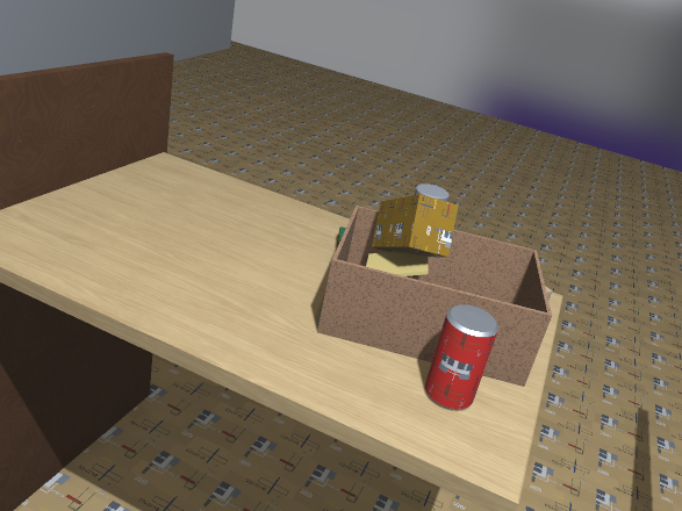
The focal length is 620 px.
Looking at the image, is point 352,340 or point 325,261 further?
point 325,261

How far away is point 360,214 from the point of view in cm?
101.8

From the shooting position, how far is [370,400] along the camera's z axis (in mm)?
795

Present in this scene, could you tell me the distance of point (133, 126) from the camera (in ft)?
4.12

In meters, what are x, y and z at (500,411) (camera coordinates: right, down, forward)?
(0.208, 0.203, 0.820)

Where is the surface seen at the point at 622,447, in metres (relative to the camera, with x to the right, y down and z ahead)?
(0.841, 0.574, 1.874)

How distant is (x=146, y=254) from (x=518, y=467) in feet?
2.06

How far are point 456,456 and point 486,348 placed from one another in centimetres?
13.0

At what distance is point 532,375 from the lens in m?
0.90

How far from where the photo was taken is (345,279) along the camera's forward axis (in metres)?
0.85

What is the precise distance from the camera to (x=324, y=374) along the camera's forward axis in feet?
2.70

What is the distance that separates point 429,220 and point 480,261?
7.64 inches

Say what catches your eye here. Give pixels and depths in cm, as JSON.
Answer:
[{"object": "can", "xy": [460, 357], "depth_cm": 76.5}, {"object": "box", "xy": [415, 225], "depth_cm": 85.7}, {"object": "tile", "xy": [399, 263], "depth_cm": 91.5}]

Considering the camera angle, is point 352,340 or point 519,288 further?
point 519,288

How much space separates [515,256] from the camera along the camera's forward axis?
100.0cm

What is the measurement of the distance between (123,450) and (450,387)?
104.9 centimetres

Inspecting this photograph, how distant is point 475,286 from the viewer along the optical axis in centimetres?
103.7

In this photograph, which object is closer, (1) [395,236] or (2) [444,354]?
(2) [444,354]
